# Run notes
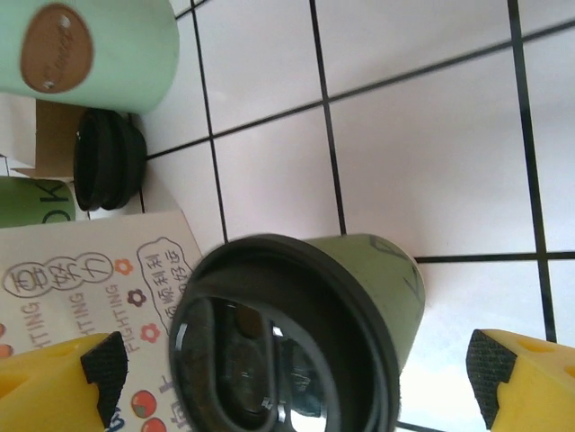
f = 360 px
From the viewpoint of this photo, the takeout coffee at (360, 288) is 0.109 m away.
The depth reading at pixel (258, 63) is 0.242 m.
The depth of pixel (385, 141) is 0.200 m.
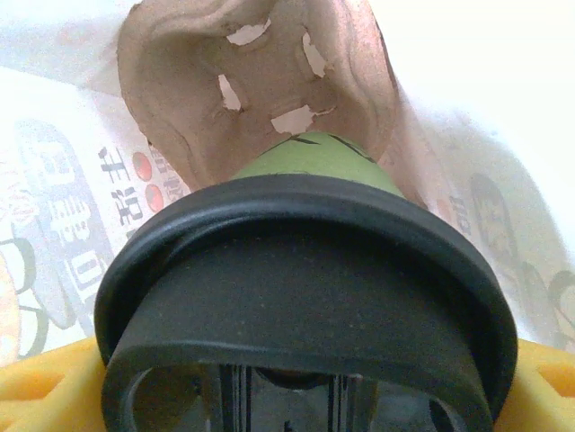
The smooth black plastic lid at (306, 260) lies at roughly 0.055 m from the camera.
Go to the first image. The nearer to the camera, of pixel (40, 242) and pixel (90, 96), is pixel (40, 242).
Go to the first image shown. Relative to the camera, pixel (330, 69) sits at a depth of 0.213 m.
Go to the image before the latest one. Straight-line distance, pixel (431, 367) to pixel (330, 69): 0.183 m.
